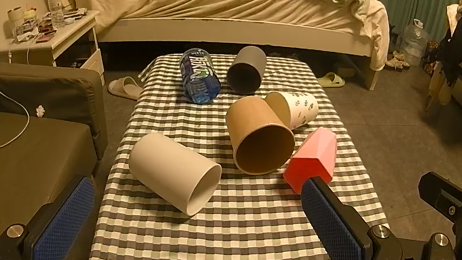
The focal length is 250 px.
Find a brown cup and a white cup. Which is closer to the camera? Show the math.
Brown cup: pixel (262, 142), depth ≈ 37.2 cm
White cup: pixel (184, 177), depth ≈ 26.8 cm
Comparison: 26.8 < 37.2
Closer to the camera: white cup
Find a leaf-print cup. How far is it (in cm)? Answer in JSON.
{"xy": [296, 108], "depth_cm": 38.1}
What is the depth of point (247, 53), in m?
0.517
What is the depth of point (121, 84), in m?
1.425
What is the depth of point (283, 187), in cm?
32.9
